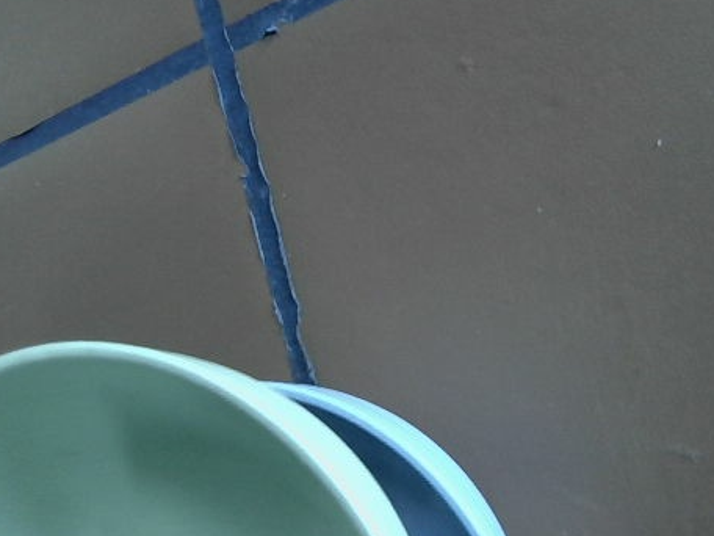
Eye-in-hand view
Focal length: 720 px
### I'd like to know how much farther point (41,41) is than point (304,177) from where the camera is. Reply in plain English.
Point (41,41) sits 47 millimetres further back.

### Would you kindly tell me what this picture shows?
The picture shows part of a pale green bowl overlapping a light blue one on a brown surface marked with crossing strips of dark blue tape.

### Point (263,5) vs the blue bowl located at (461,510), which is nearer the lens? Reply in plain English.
The blue bowl located at (461,510) is closer to the camera.

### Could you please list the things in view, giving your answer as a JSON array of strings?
["green bowl", "blue bowl", "dark blue tape strips", "brown surface"]

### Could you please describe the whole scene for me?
A plain brown surface fills most of the view, with two strips of dark blue, rough-edged tape crossing near the top left. At the bottom left, a pale green bowl is partly in view, and the rim of a light blue bowl shows from behind it.

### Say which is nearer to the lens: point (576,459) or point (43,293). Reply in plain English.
It's point (576,459).

